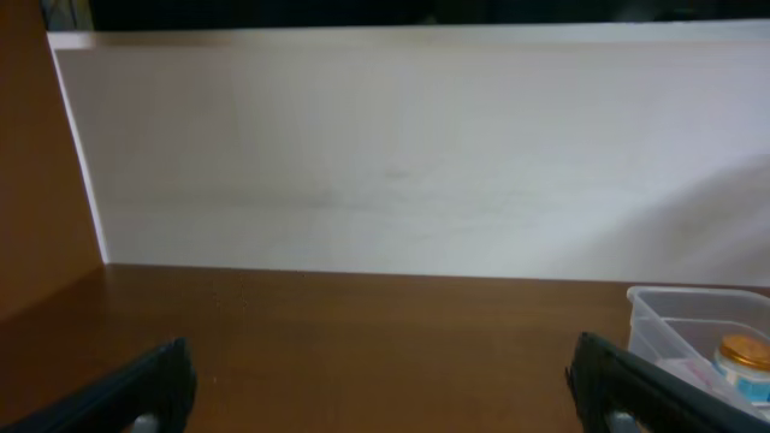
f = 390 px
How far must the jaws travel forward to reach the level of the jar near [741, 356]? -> about 17.8 cm
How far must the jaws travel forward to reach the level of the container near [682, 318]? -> about 24.5 cm
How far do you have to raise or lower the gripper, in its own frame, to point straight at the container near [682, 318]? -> 19.9 cm down
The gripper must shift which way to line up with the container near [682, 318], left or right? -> right
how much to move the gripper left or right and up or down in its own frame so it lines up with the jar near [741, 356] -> 30.8 cm right, 18.4 cm down
